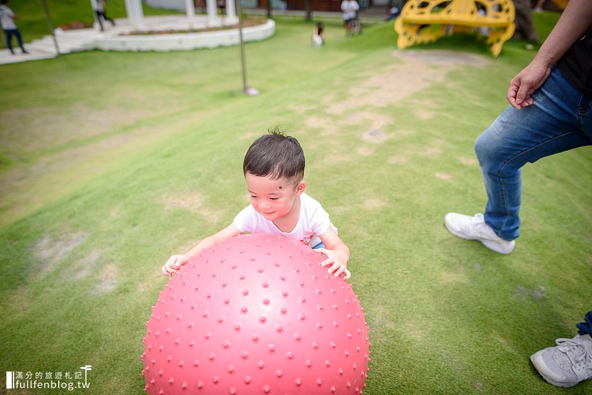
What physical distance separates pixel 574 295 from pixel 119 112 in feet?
25.3

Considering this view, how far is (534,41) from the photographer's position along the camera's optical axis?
11734mm

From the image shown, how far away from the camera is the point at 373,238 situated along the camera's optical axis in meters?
2.71

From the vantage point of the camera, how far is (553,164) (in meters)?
3.96

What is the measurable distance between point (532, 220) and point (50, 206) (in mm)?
4700

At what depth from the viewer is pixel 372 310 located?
2125mm

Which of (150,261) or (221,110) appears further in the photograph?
(221,110)

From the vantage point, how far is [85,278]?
2.46 metres

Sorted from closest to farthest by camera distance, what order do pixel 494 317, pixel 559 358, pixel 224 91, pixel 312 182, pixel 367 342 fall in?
1. pixel 367 342
2. pixel 559 358
3. pixel 494 317
4. pixel 312 182
5. pixel 224 91

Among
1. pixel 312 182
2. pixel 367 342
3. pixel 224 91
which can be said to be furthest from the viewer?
pixel 224 91

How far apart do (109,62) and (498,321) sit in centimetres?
1284

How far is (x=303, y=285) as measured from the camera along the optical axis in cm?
135

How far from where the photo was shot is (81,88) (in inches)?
326

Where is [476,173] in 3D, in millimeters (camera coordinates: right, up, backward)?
(1998, 265, -3645)

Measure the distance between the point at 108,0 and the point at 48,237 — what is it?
931 inches

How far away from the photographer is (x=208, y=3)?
660 inches

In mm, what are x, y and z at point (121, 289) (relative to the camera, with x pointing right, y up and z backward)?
(-1236, -653, -2340)

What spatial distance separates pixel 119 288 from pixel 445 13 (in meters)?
9.92

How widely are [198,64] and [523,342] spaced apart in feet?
37.9

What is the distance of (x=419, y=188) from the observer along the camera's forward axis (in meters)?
3.38

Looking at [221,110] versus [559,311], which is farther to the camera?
[221,110]

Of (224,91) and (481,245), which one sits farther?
(224,91)

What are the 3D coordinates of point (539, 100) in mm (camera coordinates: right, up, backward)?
(1275, 510, -1727)
